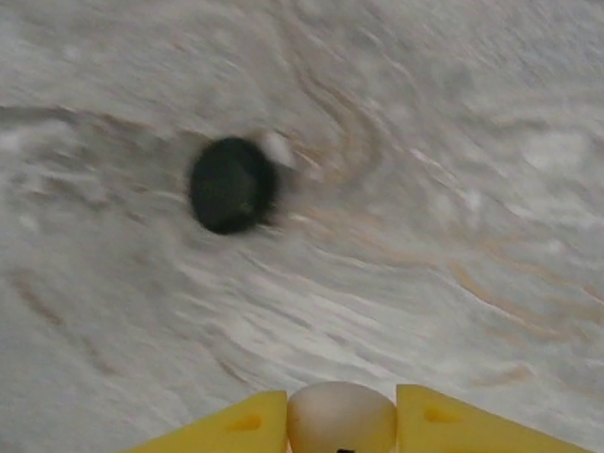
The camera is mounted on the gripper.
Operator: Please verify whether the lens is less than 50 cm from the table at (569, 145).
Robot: yes
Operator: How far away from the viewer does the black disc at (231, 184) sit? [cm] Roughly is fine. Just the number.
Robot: 28
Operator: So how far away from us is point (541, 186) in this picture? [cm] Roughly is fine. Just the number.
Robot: 22
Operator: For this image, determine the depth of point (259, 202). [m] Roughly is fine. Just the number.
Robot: 0.27
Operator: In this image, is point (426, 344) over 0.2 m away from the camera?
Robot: yes
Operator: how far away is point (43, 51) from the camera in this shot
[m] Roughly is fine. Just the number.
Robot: 0.39
